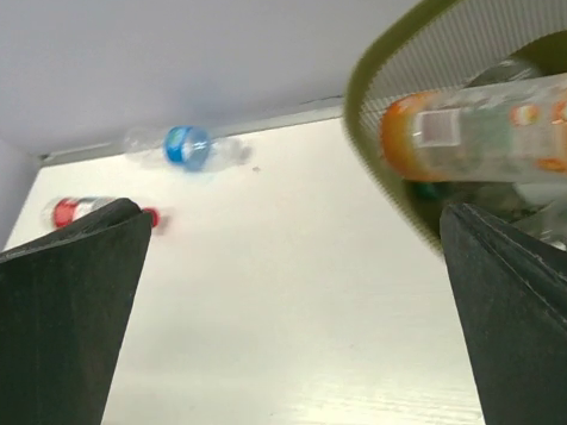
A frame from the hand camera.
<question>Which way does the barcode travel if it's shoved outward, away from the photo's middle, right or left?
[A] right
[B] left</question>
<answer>A</answer>
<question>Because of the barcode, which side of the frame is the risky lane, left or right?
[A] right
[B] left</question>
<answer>A</answer>
